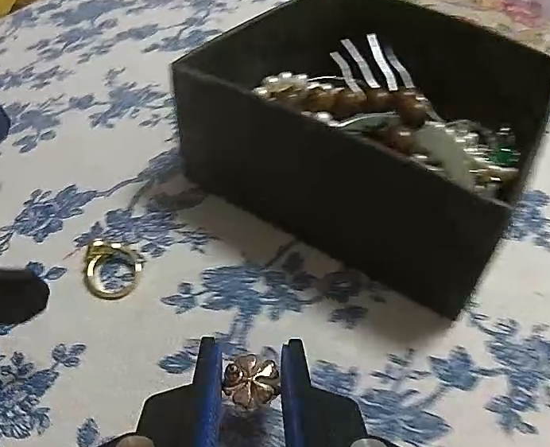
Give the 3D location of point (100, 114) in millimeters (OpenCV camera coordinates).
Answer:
(-93, -59, 246)

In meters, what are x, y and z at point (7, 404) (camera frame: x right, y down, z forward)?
(-0.087, 0.059, 0.135)

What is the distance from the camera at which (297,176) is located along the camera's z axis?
16.6 centimetres

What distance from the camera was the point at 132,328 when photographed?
0.159 m

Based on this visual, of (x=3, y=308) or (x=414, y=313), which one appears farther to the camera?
(x=414, y=313)

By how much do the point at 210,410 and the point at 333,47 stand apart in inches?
8.41

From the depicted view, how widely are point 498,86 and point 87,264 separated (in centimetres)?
20.6

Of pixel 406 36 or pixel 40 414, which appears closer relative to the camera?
pixel 40 414

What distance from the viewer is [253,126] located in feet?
0.537

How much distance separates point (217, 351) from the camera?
11.4 cm

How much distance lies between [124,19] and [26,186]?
190 millimetres

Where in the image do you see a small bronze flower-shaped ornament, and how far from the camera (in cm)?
[250, 378], 12.5 cm

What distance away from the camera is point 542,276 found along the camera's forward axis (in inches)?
7.10

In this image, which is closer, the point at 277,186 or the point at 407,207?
the point at 407,207

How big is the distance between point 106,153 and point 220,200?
0.066 meters

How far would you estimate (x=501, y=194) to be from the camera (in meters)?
0.194

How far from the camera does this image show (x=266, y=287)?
0.174 meters

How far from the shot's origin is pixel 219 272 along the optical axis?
0.582 ft
